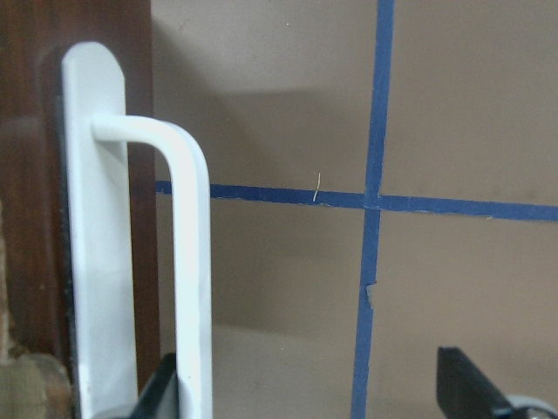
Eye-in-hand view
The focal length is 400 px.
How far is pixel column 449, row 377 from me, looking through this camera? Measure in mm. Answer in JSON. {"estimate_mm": 134}
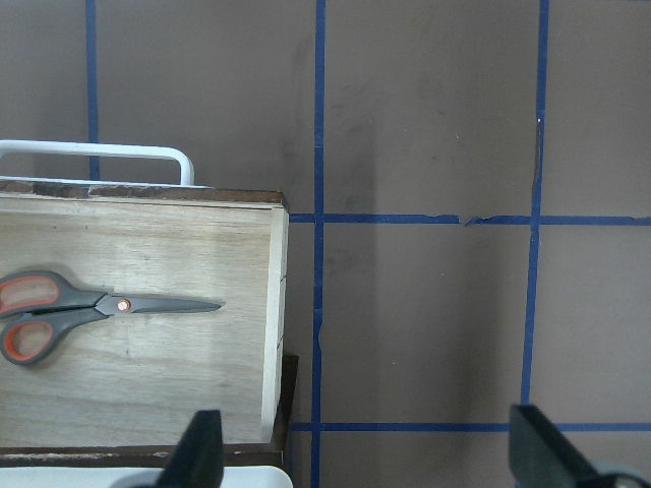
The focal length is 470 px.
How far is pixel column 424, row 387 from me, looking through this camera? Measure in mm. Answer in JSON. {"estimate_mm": 537}
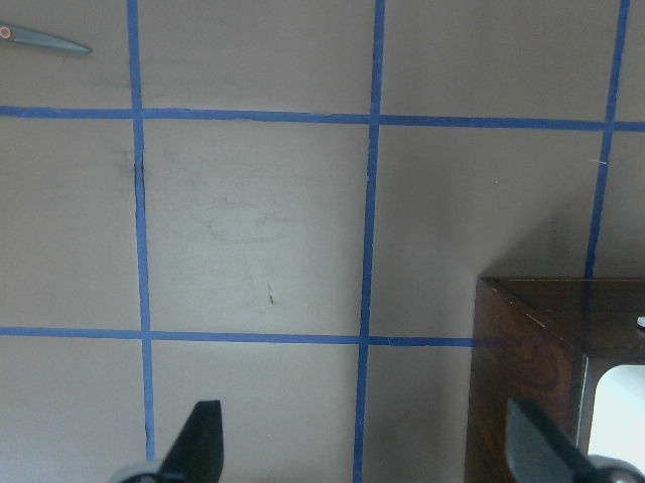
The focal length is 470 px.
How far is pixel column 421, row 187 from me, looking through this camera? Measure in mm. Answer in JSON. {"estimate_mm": 488}
